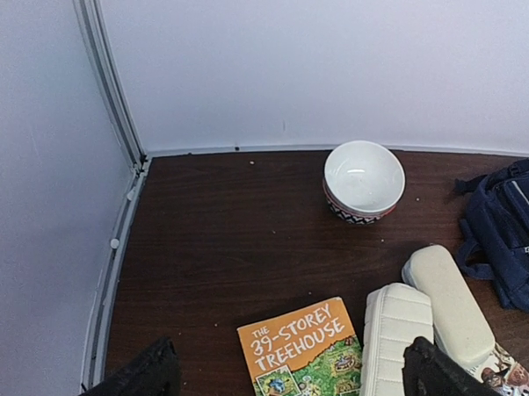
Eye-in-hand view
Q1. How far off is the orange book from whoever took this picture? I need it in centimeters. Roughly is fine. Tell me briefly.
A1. It's roughly 31 cm from the lens.

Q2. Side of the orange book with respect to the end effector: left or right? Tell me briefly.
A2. Confirmed: right.

